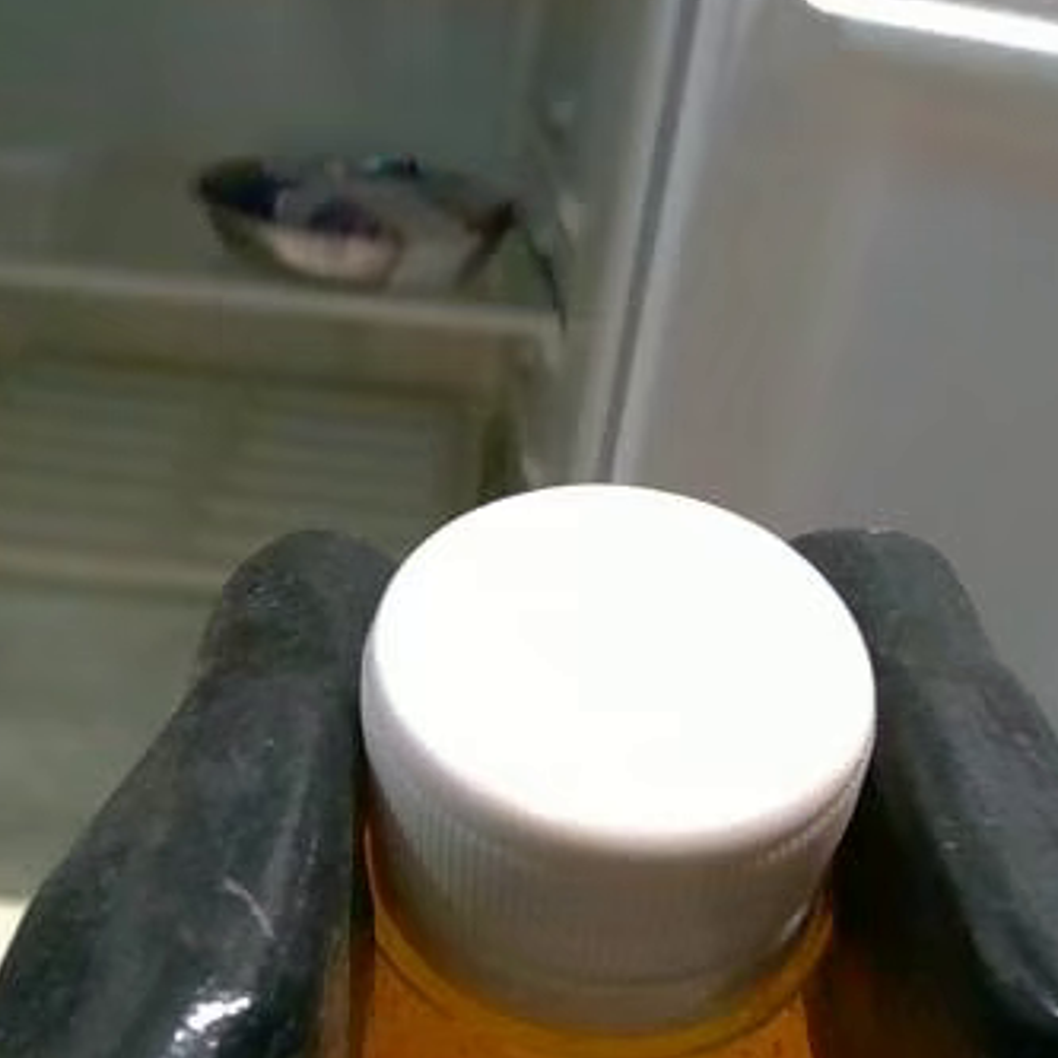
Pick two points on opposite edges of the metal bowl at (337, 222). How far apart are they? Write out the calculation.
Actual size: about 14.2 cm
Edge pixels: (214, 222), (513, 222)
Size in the image = 513 - 214 = 299 px
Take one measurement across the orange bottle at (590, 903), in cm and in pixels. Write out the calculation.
Actual size: about 2.4 cm
Edge pixels: (379, 903), (818, 903)
Size in the image = 818 - 379 = 439 px
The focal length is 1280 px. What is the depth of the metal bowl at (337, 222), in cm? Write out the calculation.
Distance from the camera = focal length * actual size / size in the image = 1280 * 14.2 / 299 = 60.8 cm
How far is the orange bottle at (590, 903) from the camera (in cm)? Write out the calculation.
Distance from the camera = focal length * actual size / size in the image = 1280 * 2.4 / 439 = 7.0 cm
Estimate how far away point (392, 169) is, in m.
0.686
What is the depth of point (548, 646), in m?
0.070
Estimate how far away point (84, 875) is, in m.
0.062
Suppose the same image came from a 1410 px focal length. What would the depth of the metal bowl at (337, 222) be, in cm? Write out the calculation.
Distance from the camera = focal length * actual size / size in the image = 1410 * 14.2 / 299 = 67.0 cm
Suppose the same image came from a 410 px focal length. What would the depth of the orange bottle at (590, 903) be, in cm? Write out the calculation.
Distance from the camera = focal length * actual size / size in the image = 410 * 2.4 / 439 = 2.2 cm
